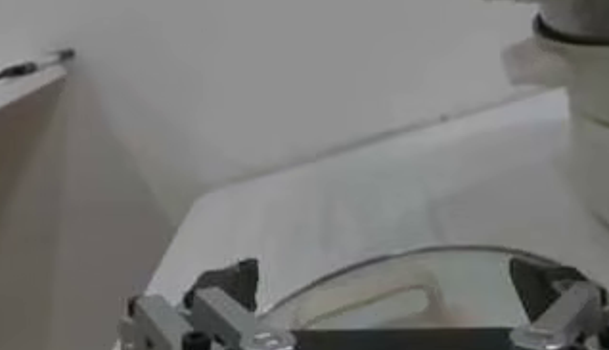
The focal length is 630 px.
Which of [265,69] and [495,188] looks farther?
[265,69]

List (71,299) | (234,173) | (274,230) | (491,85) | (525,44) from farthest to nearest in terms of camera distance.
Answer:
(71,299) → (234,173) → (491,85) → (274,230) → (525,44)

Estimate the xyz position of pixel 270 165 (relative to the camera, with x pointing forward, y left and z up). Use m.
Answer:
(0.804, 0.041, 0.013)

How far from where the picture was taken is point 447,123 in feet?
2.457

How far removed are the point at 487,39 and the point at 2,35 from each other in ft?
1.907

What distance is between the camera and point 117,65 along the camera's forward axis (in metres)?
0.773

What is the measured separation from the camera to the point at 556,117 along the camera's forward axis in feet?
2.168

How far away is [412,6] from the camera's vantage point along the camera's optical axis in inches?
28.25

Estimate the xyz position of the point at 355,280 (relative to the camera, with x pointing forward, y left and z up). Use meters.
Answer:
(0.492, -0.040, -0.080)

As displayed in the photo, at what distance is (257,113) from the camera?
78.1 centimetres

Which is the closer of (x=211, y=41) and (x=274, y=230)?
(x=274, y=230)

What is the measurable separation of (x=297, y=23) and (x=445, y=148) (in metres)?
0.227

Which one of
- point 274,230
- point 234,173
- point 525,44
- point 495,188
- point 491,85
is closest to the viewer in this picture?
point 525,44

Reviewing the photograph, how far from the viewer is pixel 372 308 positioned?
0.365 m

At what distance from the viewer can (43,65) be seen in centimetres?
74.6

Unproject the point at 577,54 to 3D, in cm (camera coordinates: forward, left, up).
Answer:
(37.9, -17.2, 7.6)

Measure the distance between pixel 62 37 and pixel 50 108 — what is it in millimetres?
91

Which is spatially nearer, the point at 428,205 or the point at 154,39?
the point at 428,205

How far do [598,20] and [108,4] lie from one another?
57.5 centimetres

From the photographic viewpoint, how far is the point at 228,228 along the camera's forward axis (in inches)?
26.44

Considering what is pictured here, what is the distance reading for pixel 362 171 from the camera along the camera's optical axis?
0.701 meters

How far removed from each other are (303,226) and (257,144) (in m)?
0.206

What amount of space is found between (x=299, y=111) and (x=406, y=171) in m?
0.177
